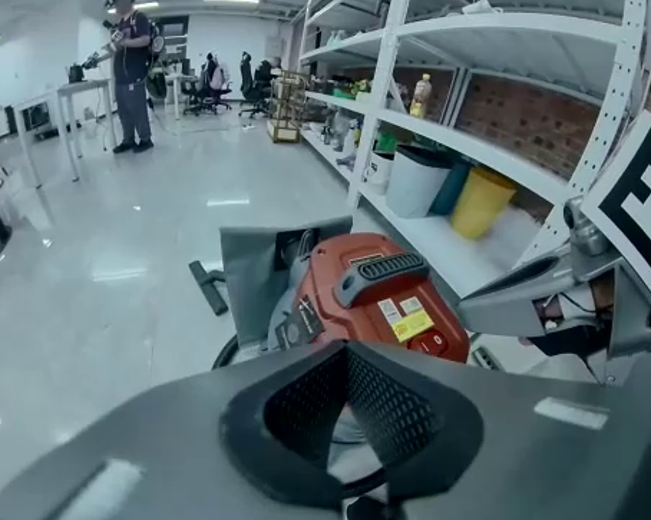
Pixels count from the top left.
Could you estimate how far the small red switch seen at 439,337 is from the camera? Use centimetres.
24.1 cm
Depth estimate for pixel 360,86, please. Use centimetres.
135.0 cm
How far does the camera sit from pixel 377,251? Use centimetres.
31.7 cm
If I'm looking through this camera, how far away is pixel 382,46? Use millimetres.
731 mm
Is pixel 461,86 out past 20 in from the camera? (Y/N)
Y
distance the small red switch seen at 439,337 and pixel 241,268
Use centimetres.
34.1 cm
